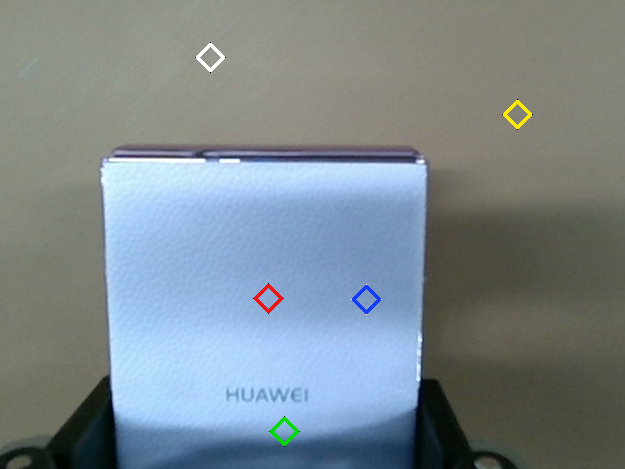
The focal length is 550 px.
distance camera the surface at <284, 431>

0.132 m.

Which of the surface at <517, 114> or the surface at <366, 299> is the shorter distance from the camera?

The surface at <366, 299>.

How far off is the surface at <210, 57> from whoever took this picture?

0.176 m.

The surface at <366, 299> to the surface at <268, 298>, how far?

0.022 m.

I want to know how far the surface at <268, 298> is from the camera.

0.126 m.

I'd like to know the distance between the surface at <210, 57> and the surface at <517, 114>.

0.102 m.

